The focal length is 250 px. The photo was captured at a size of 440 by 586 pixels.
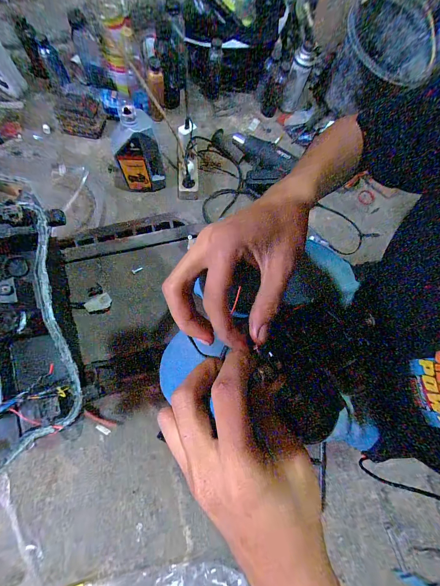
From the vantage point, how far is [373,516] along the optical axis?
1.979 feet

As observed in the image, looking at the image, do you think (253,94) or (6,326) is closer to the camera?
(6,326)

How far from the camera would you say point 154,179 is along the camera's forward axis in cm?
71.4

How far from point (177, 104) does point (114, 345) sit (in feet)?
2.69

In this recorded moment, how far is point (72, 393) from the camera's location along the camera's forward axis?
0.31 meters

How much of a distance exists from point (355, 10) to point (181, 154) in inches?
23.60

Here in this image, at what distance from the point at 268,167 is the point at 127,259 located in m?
0.55

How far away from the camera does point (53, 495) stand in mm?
563

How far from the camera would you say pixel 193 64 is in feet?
2.49

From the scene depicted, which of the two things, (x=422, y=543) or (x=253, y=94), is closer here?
(x=422, y=543)

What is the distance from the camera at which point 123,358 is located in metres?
0.38

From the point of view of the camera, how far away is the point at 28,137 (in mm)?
792

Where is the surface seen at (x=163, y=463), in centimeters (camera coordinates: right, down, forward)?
(-13.3, 40.5, 60.0)

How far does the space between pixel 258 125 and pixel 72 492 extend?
1.13 m

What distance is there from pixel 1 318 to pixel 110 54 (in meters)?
0.77

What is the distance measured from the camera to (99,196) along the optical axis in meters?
0.71

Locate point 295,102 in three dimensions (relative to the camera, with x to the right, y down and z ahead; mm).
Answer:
(248, -621, 828)

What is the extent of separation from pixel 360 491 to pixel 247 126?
1084 millimetres

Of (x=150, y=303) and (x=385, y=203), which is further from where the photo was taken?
(x=385, y=203)

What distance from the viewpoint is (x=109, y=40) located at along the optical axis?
63.8 cm

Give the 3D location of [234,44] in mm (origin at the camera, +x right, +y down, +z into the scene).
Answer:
(41, -714, 726)

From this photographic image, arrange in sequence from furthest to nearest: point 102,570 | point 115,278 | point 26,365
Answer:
point 102,570
point 115,278
point 26,365

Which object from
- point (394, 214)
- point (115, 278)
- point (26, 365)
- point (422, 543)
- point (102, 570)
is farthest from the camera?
point (394, 214)
